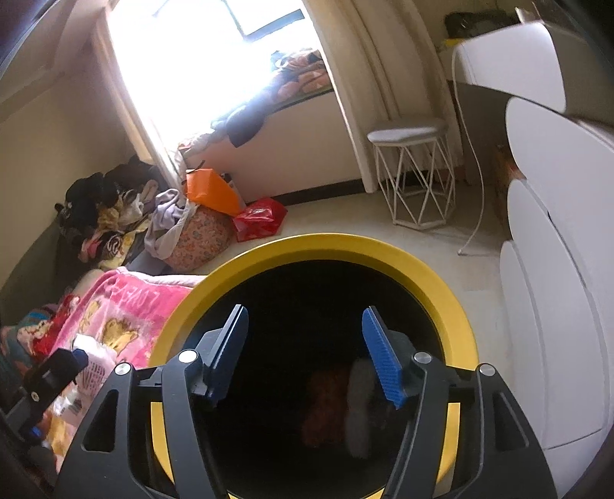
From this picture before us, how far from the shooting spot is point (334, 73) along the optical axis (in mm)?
759

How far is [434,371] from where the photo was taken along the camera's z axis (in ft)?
0.213

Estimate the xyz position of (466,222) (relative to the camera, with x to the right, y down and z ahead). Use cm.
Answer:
(70.1, -13.2, 84.9)

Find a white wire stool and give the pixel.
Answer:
[413,169]

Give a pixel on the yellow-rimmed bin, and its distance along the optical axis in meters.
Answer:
[459,307], 0.136 meters

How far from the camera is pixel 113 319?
359mm

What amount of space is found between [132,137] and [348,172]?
1749 mm

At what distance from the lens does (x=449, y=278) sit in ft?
2.324

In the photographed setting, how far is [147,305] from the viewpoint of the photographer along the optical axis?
1.140ft

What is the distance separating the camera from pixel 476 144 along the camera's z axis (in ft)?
2.700

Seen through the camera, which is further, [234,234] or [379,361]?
[234,234]

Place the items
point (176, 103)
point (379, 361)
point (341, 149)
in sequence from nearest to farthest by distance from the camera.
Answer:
point (379, 361), point (341, 149), point (176, 103)

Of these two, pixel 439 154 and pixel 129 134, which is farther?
pixel 129 134

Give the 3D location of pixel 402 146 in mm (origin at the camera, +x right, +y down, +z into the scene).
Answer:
(342, -375, 725)

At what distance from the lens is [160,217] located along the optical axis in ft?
4.273

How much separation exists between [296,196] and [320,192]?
0.177 meters

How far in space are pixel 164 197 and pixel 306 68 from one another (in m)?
1.189

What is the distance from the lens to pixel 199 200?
134.7cm

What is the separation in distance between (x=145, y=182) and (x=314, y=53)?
1.555m
